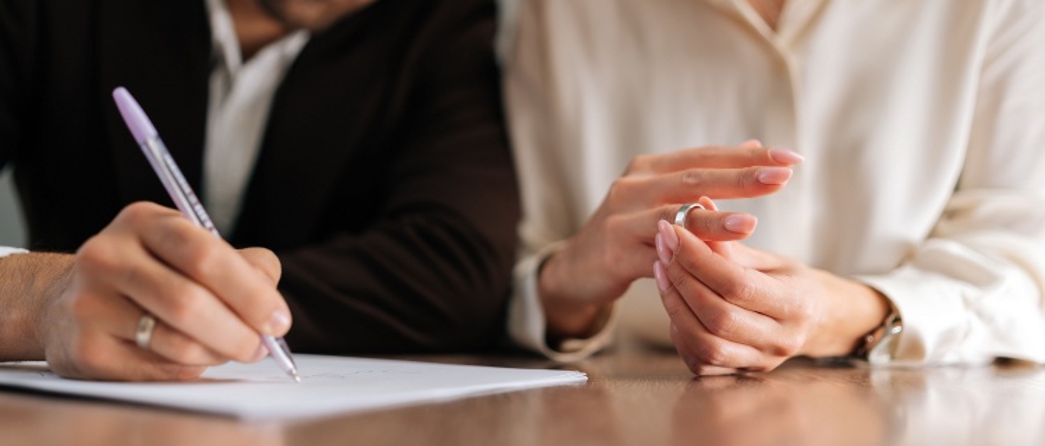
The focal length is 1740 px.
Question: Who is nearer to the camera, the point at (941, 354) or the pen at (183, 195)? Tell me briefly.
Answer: It looks like the pen at (183, 195) is nearer.

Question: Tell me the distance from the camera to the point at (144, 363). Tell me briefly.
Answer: I'd say 689 millimeters.

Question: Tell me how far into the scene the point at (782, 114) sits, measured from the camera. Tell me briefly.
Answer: It's 1013 millimeters away.

